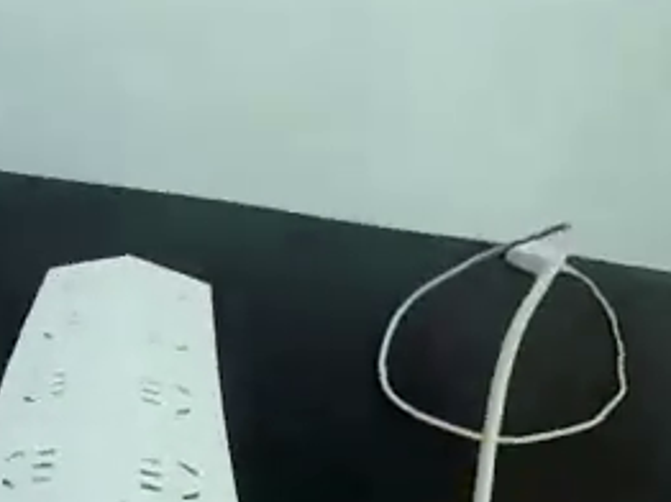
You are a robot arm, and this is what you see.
> What depth would a depth sensor at the camera report for the white rectangular power strip near (111,444) in centimetres? Round it.
17
> From where this photo was taken, how far away is the point at (249,303) in centimetres? Round it.
37
> which is deeper the point at (116,236) or the point at (644,172)
point at (644,172)
> Depth reading at the point at (336,308) in centimetres? Round it.
39
> Distance between the white rectangular power strip near (111,444) and the point at (336,308) please
Answer in centimetres. Round it.
23
> What depth does the camera see the point at (603,280) at in centimetres? Round it.
59
> Work out how far the point at (293,90) is from the camera's viewpoint. Answer in centimetres. Round it.
52
